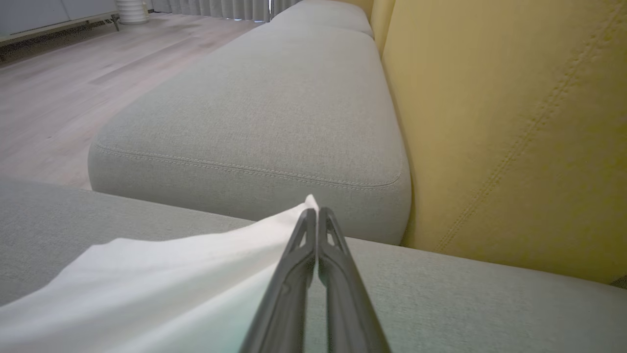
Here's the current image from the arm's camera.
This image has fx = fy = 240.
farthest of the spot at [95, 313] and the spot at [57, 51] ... spot at [57, 51]
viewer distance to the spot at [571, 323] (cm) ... 19.2
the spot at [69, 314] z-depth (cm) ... 15.6
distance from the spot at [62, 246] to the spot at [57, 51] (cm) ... 254.9
